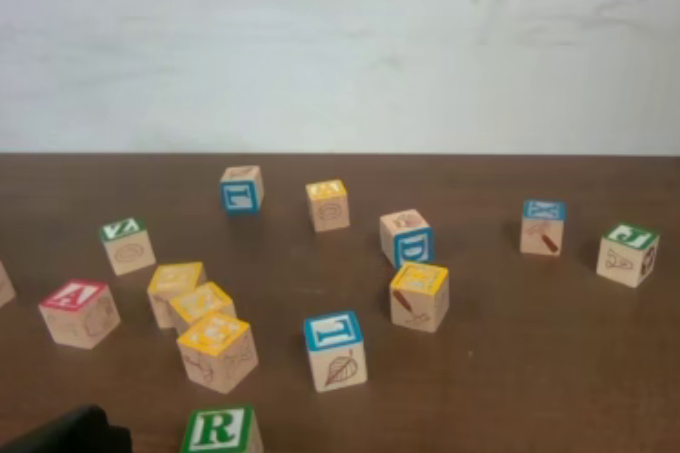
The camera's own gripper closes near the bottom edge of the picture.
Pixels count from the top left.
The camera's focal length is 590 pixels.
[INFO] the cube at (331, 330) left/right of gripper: Left.
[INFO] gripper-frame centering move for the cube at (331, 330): Left 4.2 cm, down 12.3 cm.
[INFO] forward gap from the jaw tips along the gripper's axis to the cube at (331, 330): 21.0 cm.
